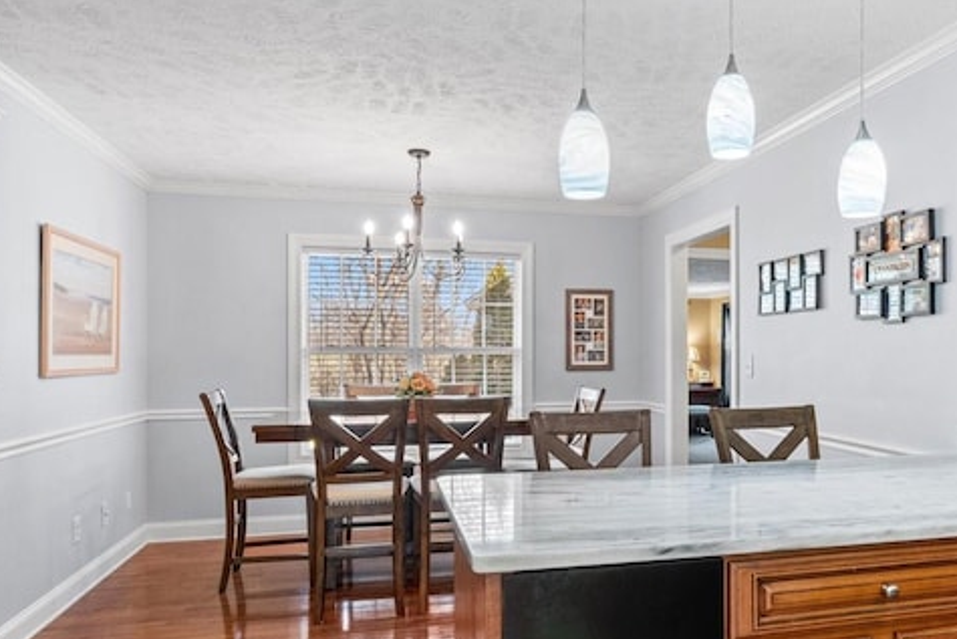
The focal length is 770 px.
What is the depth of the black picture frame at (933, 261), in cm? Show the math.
Opposite edges: (937, 237), (937, 284)
Real size ≈ 17.0 cm
Size in pixels = 284 − 237 = 47 px
Distance = focal length × real size ÷ size in pixels = 770 × 17.0 ÷ 47 = 278.5 cm
